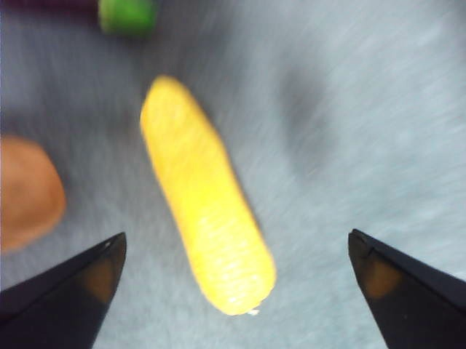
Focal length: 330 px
<question>tool tip to the brown potato at (25, 190), distance please
Use millimeters. Reply in plain English.</question>
<answer>The straight-line distance between the gripper tips and the brown potato at (25, 190) is 97 mm.</answer>
<question>Left or right: where is the yellow corn cob at (207, 196) relative to the jaws? Reply in plain English.</question>
<answer>Measured against the claw, the yellow corn cob at (207, 196) lies left.</answer>
<question>At what distance from the camera does the yellow corn cob at (207, 196) appear, in millimeters? Reply in plain English.</question>
<answer>From where the picture was taken, the yellow corn cob at (207, 196) is about 171 mm away.</answer>
